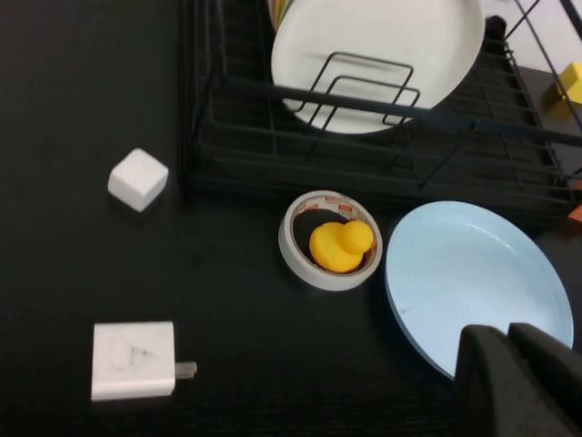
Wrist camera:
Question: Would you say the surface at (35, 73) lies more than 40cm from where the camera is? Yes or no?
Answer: yes

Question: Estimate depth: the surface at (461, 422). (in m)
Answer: That's 0.110m.

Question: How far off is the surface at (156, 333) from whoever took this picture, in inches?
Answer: Approximately 15.9in.

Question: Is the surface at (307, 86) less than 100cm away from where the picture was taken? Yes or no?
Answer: yes

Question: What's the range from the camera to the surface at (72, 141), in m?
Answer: 0.502m, roughly.

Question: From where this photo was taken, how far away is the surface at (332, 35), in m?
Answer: Roughly 0.504m.

